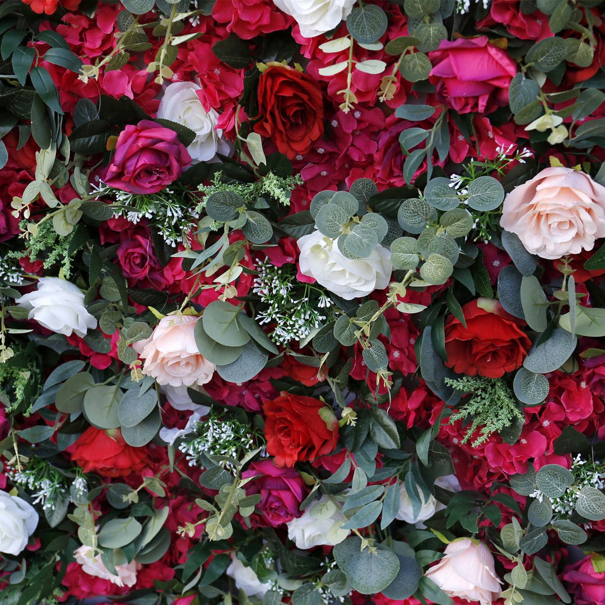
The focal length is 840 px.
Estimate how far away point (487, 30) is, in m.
0.83
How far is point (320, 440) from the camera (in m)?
0.95
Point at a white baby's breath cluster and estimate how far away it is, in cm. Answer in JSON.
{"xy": [153, 210], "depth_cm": 92.8}
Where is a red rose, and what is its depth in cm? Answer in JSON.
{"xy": [289, 110], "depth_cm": 87.2}
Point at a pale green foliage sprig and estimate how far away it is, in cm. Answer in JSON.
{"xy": [255, 187], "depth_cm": 92.3}
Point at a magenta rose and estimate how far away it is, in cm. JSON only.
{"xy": [471, 74], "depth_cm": 82.2}
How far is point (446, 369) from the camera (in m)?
0.91
